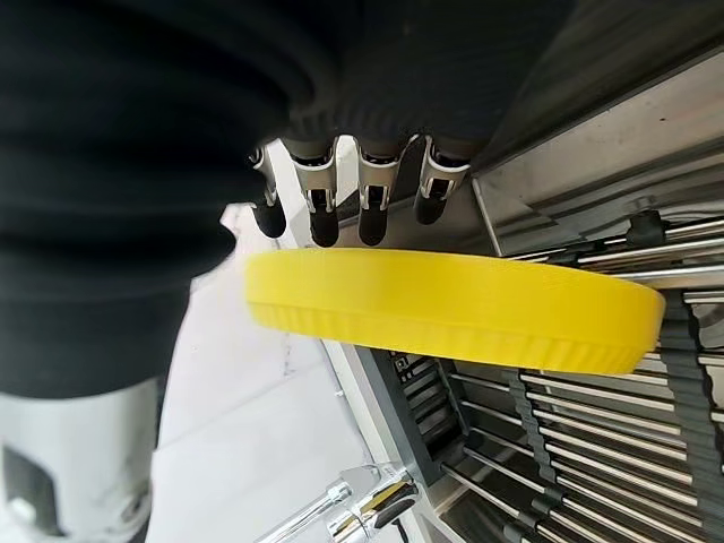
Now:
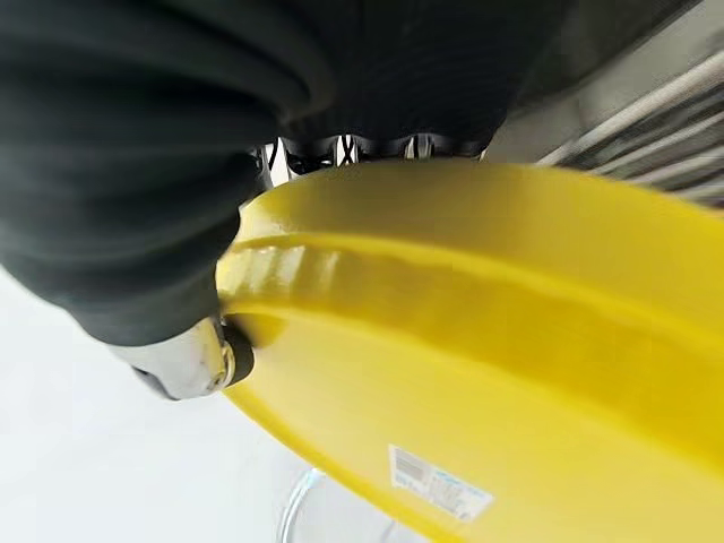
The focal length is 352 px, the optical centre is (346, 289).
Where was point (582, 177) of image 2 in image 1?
moved
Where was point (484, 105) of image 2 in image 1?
on the gripper
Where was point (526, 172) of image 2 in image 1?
moved
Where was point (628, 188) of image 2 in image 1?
moved
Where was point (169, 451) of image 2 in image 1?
out of view
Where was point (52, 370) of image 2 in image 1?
out of view
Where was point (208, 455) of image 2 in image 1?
out of view
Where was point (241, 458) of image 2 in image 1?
out of view
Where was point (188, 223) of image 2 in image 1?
on the gripper
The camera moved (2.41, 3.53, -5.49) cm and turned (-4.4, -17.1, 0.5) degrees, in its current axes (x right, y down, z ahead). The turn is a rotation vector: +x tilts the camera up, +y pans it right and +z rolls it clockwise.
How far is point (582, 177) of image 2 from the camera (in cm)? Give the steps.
In image 1: it moved, so can't triangulate
Depth by eye: about 5.7 cm
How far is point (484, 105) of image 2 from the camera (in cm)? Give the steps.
In image 1: it moves with the camera, so can't triangulate
Depth by eye: about 7.1 cm
